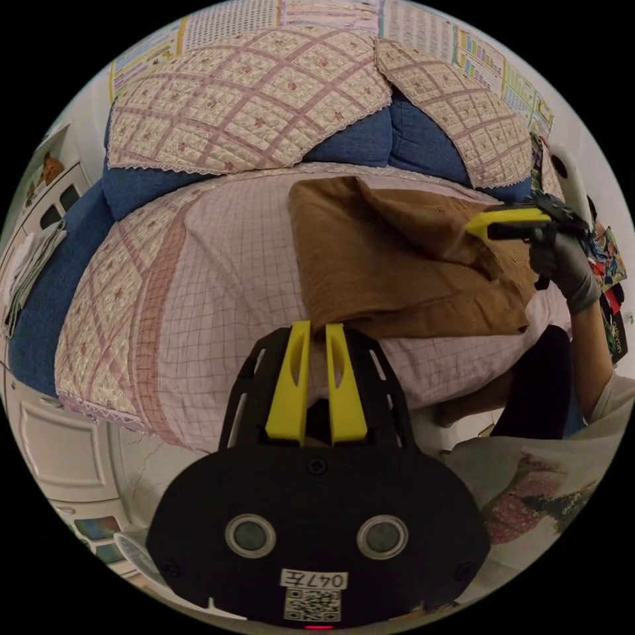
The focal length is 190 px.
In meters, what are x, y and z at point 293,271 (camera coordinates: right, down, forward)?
(-0.071, -0.128, 0.451)

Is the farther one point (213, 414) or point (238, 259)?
point (238, 259)

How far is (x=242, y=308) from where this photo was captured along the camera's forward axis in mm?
397

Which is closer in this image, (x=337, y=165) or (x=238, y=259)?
(x=238, y=259)

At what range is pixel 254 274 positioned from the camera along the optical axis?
44.4cm

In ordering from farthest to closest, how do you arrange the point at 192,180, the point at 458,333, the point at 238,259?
1. the point at 192,180
2. the point at 238,259
3. the point at 458,333

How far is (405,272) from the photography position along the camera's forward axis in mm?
432

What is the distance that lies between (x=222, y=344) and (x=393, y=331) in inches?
14.53

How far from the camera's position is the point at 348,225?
47.9 centimetres

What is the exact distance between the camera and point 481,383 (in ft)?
1.399

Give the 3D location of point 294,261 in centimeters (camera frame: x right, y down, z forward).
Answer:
(-7.1, -16.0, 46.7)

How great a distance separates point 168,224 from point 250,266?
0.580 metres

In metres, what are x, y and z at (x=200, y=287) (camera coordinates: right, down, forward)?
(-0.318, -0.093, 0.421)

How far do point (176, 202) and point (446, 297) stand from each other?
1.234m

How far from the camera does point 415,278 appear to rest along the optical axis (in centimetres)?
42.8

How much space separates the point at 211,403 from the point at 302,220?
0.519m

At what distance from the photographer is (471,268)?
1.601 ft

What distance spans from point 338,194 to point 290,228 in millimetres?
196

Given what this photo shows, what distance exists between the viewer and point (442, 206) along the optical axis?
61.5 cm

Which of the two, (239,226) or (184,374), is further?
(239,226)

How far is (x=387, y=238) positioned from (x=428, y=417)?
137.0 cm

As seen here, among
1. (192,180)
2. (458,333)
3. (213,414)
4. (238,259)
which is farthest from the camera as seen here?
(192,180)

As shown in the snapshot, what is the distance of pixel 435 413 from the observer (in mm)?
1203
